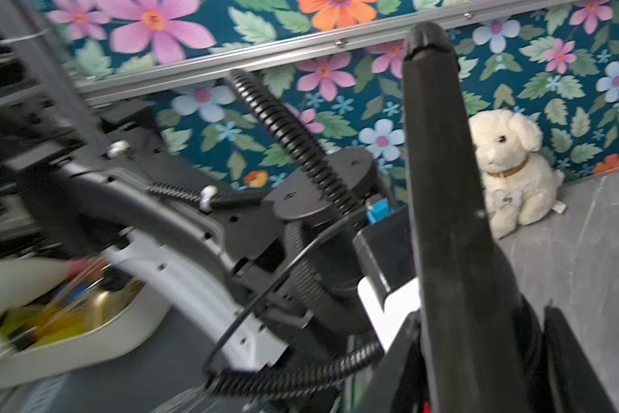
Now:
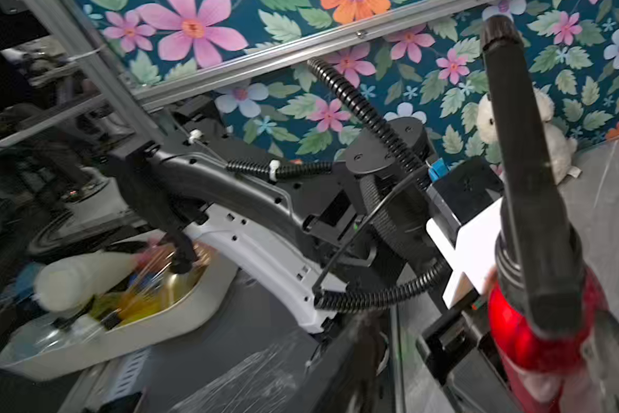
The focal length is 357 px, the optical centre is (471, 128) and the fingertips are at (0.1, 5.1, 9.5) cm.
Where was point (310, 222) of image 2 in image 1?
[242, 266]
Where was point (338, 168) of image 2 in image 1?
[266, 209]
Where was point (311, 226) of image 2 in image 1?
[243, 271]
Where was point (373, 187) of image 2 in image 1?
[299, 236]
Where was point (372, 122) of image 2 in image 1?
[304, 157]
